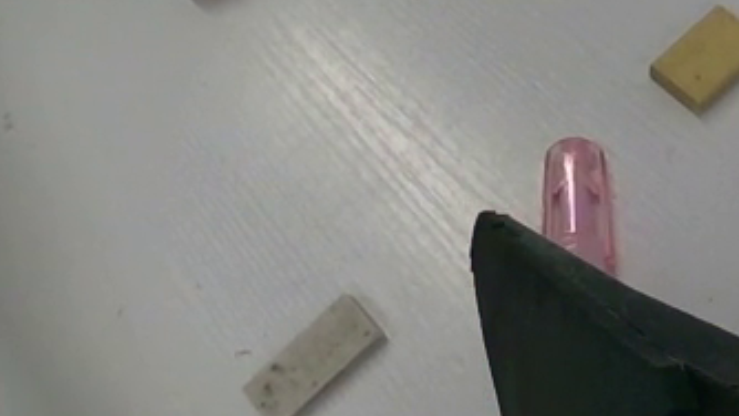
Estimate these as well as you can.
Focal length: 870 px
Which way should the end effector shift to line up with the pink pen, left or right?
Right
Compute the lateral displacement of the small tan block seen at (717, 49) from the center of the fingertips. Answer in m.
0.167 metres to the right
Distance from the jaw tips to the pink pen along the approach axis? Answer in m.
0.108 metres
how far forward must the claw go to be level with the small tan block seen at (717, 49)
Answer in m.
0.134 metres
